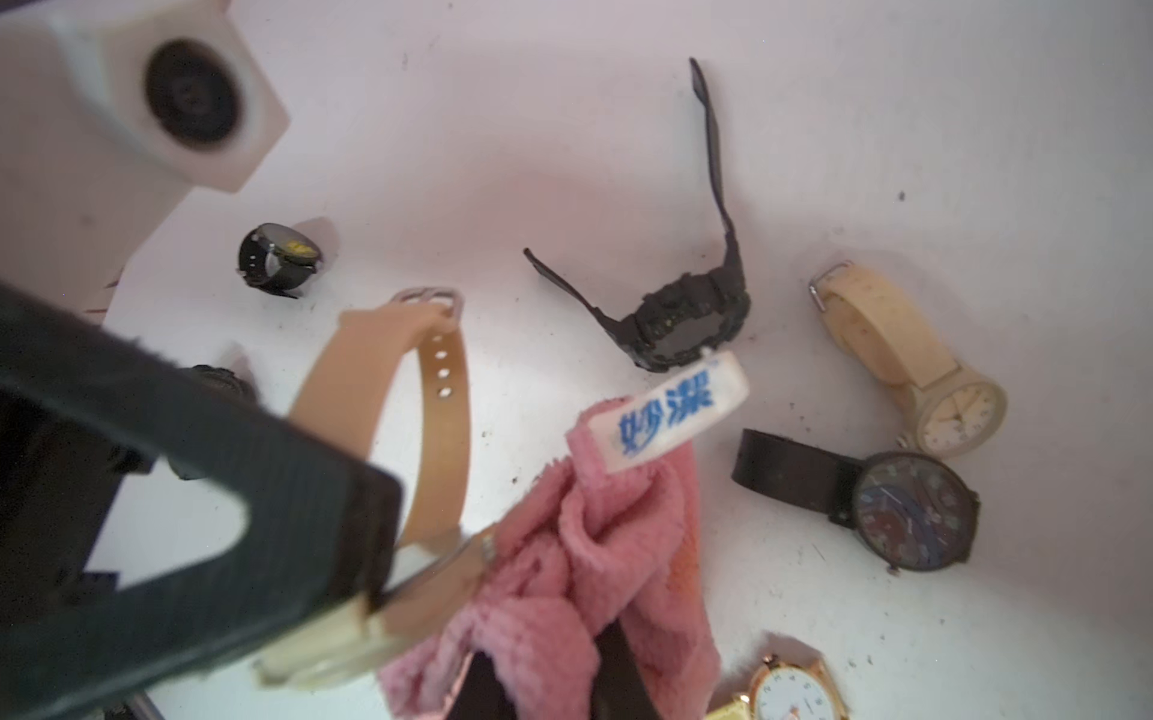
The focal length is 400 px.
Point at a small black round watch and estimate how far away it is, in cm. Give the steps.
Location: (278, 261)
Edges: (240, 243), (311, 275)
Span in the image = sqrt((311 - 240)**2 + (275 - 243)**2) = 78 px
Physical span ~ 5.7 cm
Distance = focal length * physical span / span in the image = 400 * 5.7 / 78 = 29.2 cm
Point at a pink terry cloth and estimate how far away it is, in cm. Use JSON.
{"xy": [598, 541], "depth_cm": 7.8}
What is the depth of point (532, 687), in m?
0.061
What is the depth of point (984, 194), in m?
0.170
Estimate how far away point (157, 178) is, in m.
0.100
